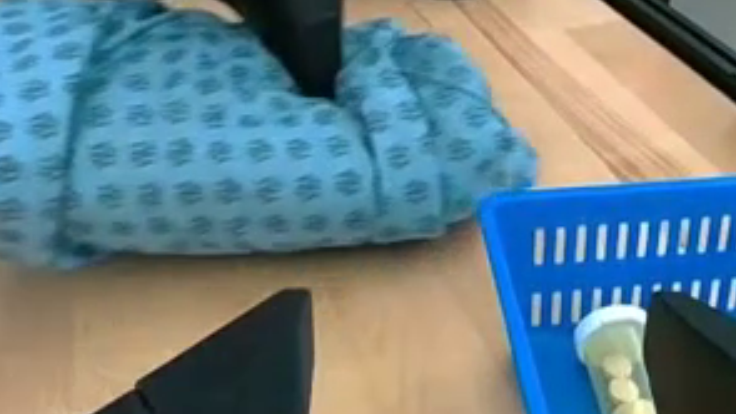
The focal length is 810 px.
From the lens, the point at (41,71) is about 293 mm away.
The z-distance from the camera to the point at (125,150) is 292 mm.
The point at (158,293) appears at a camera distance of 350 mm.
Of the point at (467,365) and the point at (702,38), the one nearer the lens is the point at (467,365).
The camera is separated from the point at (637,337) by 277 mm.
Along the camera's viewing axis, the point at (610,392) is 271 mm out.
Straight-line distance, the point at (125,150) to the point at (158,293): 82 mm.
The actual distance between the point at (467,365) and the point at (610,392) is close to 57 mm.
